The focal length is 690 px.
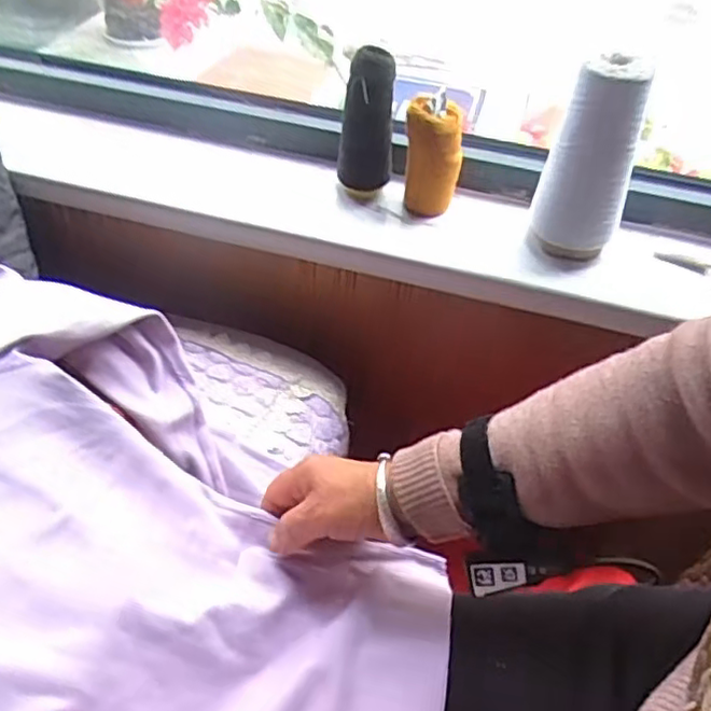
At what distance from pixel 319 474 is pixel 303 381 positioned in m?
0.268

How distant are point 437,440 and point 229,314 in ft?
1.381

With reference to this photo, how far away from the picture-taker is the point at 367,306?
30.52 inches

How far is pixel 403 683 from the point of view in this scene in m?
0.477

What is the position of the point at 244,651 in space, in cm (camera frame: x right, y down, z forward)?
(-7.6, 20.0, 46.9)

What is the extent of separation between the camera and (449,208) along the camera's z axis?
76.8 centimetres

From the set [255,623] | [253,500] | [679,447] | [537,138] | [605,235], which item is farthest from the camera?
[537,138]

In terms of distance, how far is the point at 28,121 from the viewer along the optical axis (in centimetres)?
87.4

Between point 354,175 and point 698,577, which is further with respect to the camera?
point 354,175

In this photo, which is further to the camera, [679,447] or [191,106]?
[191,106]

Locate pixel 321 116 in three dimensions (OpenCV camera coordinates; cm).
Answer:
(-3.9, -27.7, 80.4)

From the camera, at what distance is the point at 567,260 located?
707 millimetres

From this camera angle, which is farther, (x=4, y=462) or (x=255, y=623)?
(x=255, y=623)

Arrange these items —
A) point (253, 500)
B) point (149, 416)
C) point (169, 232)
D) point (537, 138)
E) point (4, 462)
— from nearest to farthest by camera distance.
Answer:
point (4, 462)
point (149, 416)
point (253, 500)
point (169, 232)
point (537, 138)

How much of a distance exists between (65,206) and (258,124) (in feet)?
0.791

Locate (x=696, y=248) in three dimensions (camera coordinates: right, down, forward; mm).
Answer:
(356, -112, 723)

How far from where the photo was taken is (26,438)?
0.445 meters

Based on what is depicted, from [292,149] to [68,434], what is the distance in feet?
1.563

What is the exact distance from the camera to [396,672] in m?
0.480

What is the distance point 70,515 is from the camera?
43.3 centimetres

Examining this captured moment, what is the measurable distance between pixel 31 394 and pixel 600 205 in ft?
1.741

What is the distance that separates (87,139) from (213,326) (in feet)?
0.949

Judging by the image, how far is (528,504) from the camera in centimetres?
43.0
